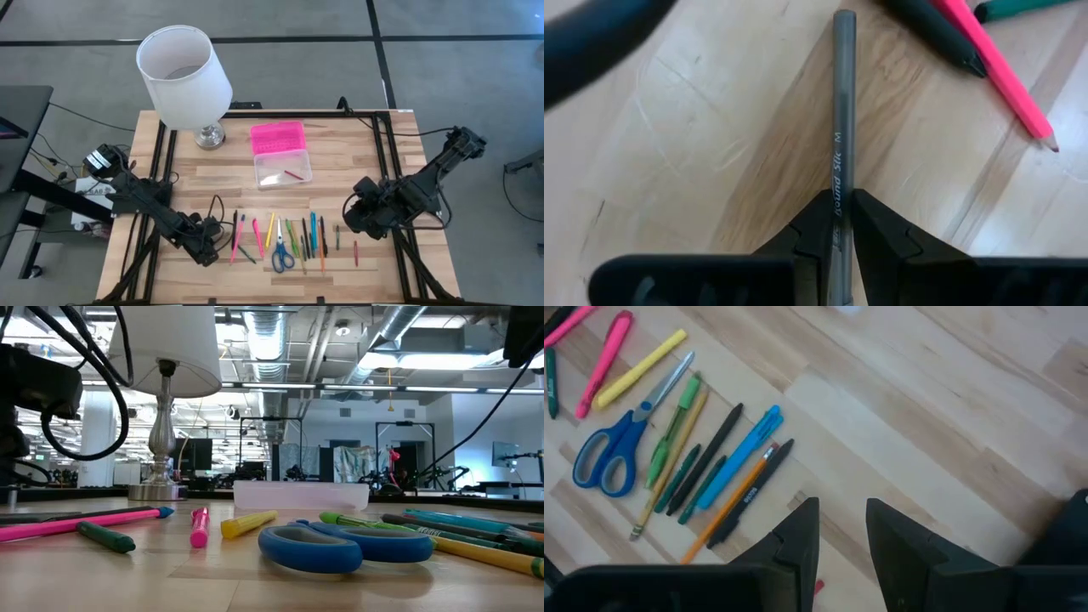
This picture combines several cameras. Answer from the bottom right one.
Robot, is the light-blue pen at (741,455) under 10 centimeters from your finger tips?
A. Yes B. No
B.
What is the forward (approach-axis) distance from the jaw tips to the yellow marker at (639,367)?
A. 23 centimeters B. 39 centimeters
A.
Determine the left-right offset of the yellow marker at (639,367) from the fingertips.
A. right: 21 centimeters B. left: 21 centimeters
B.
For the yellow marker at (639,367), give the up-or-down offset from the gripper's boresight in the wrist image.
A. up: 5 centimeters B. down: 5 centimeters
A.
